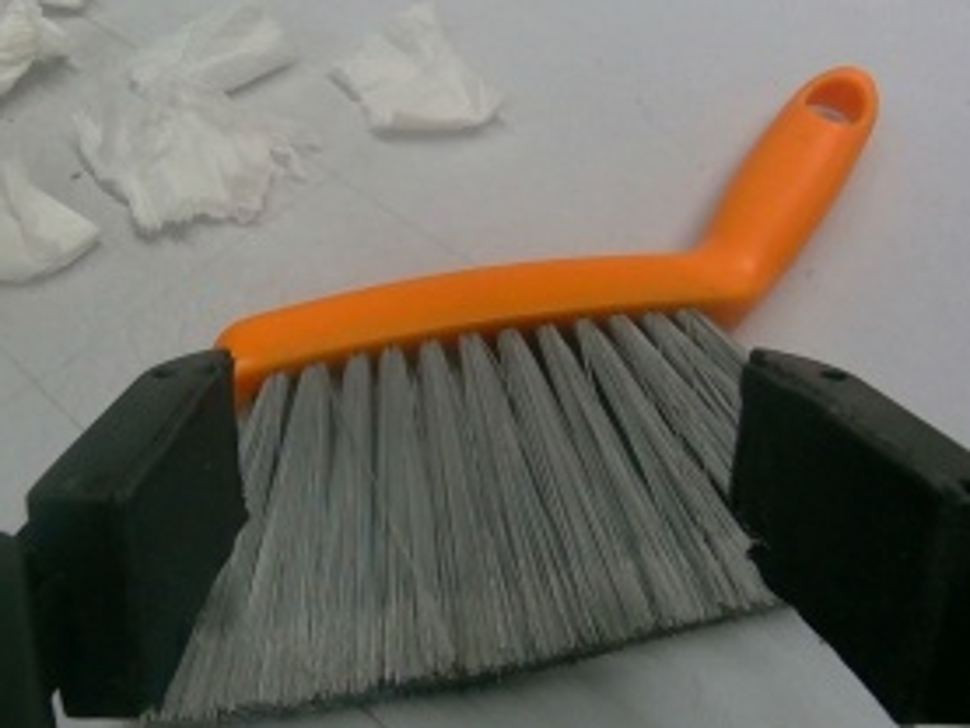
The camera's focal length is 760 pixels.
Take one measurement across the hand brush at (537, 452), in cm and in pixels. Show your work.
True size: about 7.7 cm
Edge pixels: (461, 274), (618, 641)
Size in the image = sqrt((618 - 461)^2 + (641 - 274)^2) = 399 px
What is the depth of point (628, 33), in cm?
25.1
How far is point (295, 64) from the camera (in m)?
0.23
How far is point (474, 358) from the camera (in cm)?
15.1
